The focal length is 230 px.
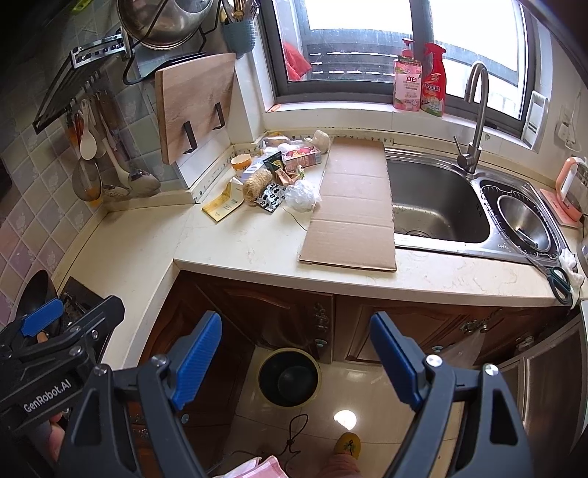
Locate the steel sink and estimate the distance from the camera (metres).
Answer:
(437, 205), 0.647 metres

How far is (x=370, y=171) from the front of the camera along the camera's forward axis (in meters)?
0.524

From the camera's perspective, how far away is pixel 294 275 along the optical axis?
37.1 cm

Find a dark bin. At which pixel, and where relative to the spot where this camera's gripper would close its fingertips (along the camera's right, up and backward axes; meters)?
(289,377), offset (-0.027, -0.522, -0.772)

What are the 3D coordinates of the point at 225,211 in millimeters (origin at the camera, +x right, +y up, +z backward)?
(-162, 96, -505)

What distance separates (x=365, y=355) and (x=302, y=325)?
0.360 meters

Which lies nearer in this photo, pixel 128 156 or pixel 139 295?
pixel 139 295

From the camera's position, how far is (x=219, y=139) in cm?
62.3

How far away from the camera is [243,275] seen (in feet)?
1.335

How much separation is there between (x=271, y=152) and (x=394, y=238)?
0.427 m

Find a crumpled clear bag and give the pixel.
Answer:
[301, 195]

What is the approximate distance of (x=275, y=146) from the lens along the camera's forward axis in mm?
628

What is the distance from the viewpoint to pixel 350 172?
0.527 metres

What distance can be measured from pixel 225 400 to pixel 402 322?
72.8 centimetres

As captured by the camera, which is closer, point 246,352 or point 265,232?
point 265,232

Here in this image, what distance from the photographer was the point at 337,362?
0.919m

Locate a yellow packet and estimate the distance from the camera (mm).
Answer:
(222, 202), 531 mm

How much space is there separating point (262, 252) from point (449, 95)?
0.858 metres

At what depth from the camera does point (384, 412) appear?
2.432 feet

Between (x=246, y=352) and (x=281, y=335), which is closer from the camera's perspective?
(x=281, y=335)

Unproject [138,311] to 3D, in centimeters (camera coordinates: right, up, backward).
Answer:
(-31.6, -12.0, -36.4)
